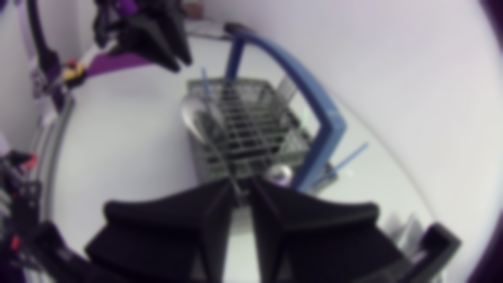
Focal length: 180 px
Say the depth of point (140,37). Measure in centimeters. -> I'd say 16.9 centimetres.
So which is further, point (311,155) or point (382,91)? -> The more distant is point (382,91).
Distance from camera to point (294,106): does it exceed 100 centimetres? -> no
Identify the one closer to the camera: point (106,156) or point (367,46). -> Point (106,156), by the look of it.
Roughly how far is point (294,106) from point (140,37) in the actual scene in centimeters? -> Close to 43.8 centimetres.
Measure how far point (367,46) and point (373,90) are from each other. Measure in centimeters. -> approx 15.8 centimetres
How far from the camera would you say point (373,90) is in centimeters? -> 49.7 centimetres, roughly.
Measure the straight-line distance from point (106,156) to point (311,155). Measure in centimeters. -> 33.8 centimetres or so.
